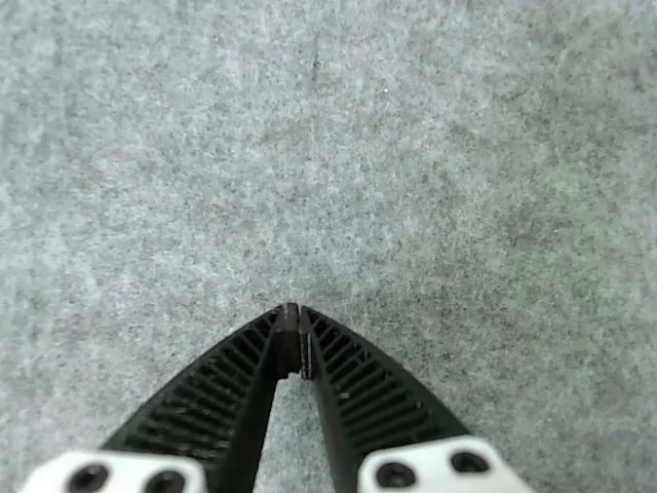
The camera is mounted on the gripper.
Along the camera's viewing axis, the point at (x=193, y=239) is 0.139 meters out.
The z-distance from the camera to the point at (x=522, y=241) is 0.133 meters.
Measured from the camera, the farther of the point at (x=647, y=223) and the point at (x=397, y=462) is the point at (x=647, y=223).
Measured from the camera, the point at (x=465, y=77) is 0.139 meters away.
From the viewpoint of this photo, the point at (x=607, y=128) is 0.135 meters away.
The 3D distance between the point at (x=397, y=462) and the point at (x=465, y=77) comes to 0.112 meters.
Seen from the camera, the point at (x=517, y=62) lies at a depth of 0.139 meters.
